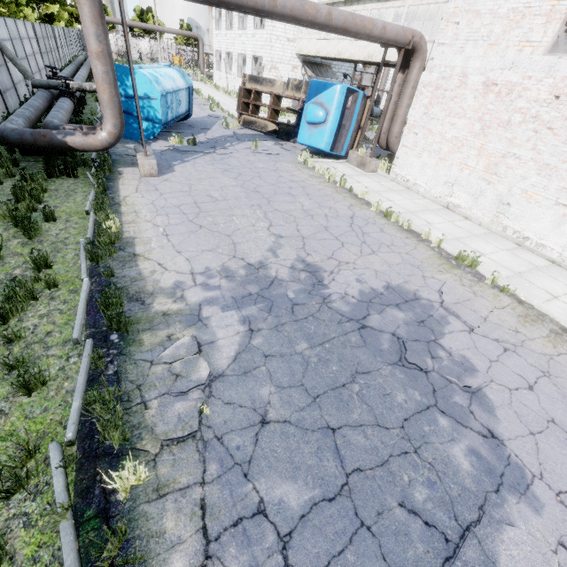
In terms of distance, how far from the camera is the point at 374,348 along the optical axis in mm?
4961

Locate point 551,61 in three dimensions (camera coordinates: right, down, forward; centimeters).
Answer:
(753, -624, 797)

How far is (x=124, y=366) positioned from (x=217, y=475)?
2.00m

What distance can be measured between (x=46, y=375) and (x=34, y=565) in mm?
2102

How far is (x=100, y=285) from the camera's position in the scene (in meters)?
5.34

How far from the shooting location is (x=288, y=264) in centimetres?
670

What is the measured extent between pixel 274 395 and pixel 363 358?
5.53 feet

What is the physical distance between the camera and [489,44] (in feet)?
30.1

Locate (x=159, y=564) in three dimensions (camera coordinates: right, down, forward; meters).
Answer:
(-1.13, 2.56, 2.58)

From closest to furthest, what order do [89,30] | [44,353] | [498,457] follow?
[498,457] → [44,353] → [89,30]

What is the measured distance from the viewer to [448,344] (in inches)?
208

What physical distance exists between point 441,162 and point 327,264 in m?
8.08

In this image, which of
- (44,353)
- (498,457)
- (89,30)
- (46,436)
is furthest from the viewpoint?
(89,30)

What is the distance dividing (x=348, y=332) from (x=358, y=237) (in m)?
3.91

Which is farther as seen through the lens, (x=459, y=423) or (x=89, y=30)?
(x=89, y=30)

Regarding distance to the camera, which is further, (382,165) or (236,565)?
(382,165)

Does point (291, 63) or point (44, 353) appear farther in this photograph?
point (291, 63)

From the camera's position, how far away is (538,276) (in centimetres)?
776

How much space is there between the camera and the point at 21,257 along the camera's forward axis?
18.7 feet

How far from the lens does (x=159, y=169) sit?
1061 cm

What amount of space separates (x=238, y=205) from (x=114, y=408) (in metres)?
6.82

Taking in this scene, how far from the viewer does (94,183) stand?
8125 mm

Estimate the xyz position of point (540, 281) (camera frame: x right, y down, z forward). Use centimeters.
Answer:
(689, -6, 759)
